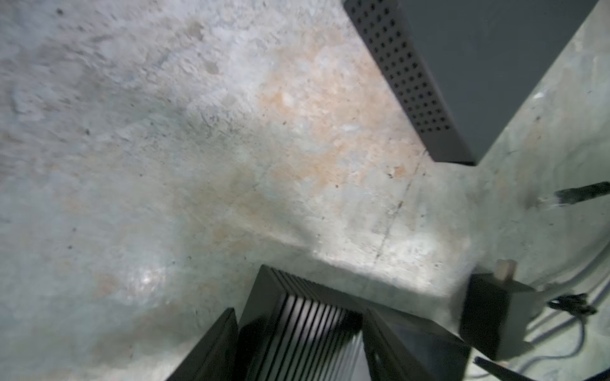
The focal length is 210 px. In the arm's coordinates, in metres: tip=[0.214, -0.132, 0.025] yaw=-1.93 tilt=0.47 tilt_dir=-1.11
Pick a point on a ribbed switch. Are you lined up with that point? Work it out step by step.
Ribbed switch: pixel (307, 329)
Where the gripper would land: (298, 319)
Error right in the image: about 0.001 m
Error up in the image: about 0.000 m
Image right, in the arm's axes = (cos(yaw), sin(yaw)) = (cos(-1.93), sin(-1.93)) = (-0.352, -0.936)
Image up, in the arm's axes = (-sin(yaw), cos(yaw)) = (0.936, -0.352)
Move = error right * image right + error up * image up = 0.001 * (-0.352, -0.936) + 0.000 * (0.936, -0.352) = (0.000, -0.001) m
Goal = tip + move = (0.214, -0.132) + (0.000, -0.001) = (0.214, -0.133) m
Length of the move = sqrt(0.000^2 + (-0.001)^2) = 0.001 m
Lined up (within 0.02 m)? 0.001 < 0.02, so yes
